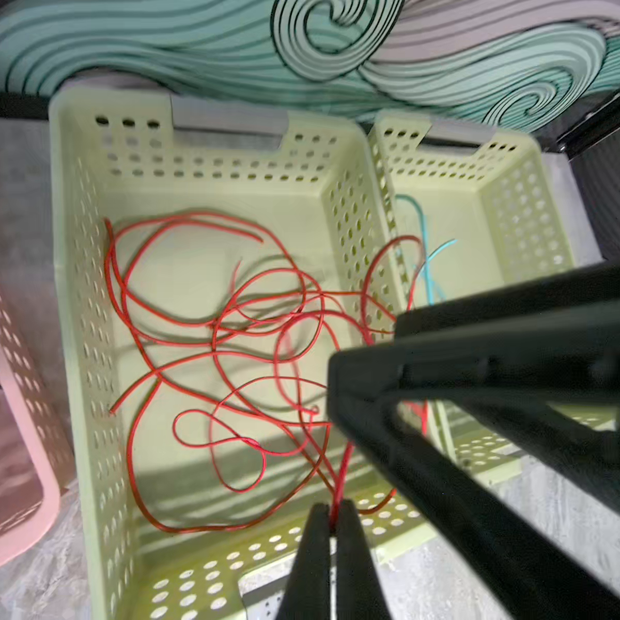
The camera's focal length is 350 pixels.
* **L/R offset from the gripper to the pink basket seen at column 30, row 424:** left 5.5 inches
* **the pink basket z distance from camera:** 6.4 inches
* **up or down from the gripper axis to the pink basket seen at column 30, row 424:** down
